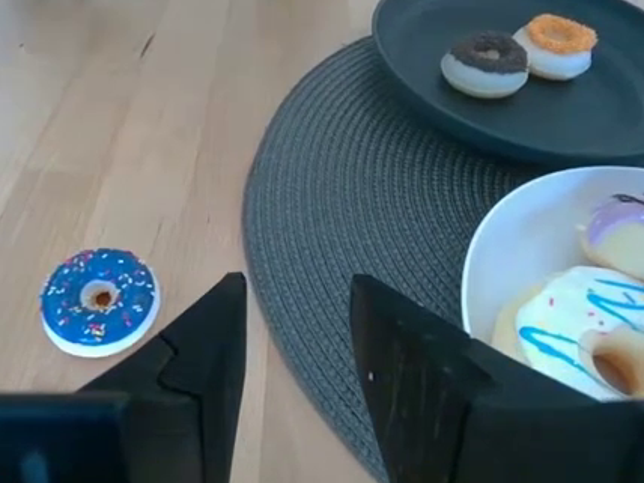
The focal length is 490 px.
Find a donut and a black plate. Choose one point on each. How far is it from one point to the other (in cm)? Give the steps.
Donut: pixel (100, 294), depth ≈ 20.3 cm
Black plate: pixel (608, 116), depth ≈ 28.2 cm
Gap across the image ≈ 28.6 cm
Depth gap = 28.2 − 20.3 = 7.9 cm
Distance = √(gap across the image² + depth gap²) = √(28.6² + 7.9²) = 29.7 cm
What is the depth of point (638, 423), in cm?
3.7
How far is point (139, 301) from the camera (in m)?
0.201
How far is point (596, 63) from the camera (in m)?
0.312
